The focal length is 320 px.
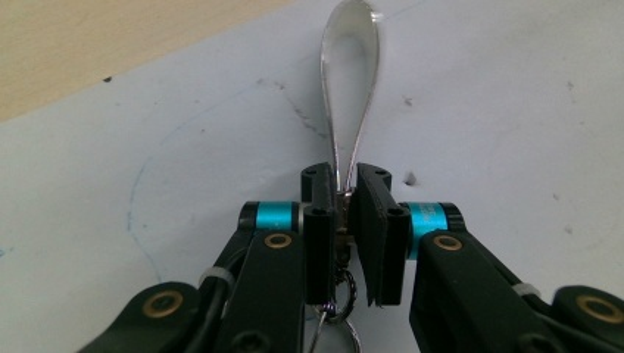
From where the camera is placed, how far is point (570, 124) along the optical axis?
0.127 metres

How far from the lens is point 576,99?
0.429 feet

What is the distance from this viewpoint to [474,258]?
0.211ft

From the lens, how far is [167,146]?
0.384 ft

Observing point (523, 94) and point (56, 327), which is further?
point (523, 94)

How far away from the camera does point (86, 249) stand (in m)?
0.105

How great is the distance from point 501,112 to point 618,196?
0.052m

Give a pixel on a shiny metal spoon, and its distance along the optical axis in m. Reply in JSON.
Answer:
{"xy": [351, 66], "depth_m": 0.118}

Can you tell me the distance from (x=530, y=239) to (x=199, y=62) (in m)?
0.142

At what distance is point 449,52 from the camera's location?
13.5 cm

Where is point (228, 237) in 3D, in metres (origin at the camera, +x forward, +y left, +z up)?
(0.108, 0.028, -0.021)

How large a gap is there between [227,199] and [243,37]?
70mm

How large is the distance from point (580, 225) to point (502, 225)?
2.9cm

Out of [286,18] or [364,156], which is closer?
[364,156]

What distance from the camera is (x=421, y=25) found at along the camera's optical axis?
139 mm

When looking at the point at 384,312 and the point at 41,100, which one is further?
the point at 41,100

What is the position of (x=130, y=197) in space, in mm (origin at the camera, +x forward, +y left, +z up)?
(111, 63, -7)

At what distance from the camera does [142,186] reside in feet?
0.368
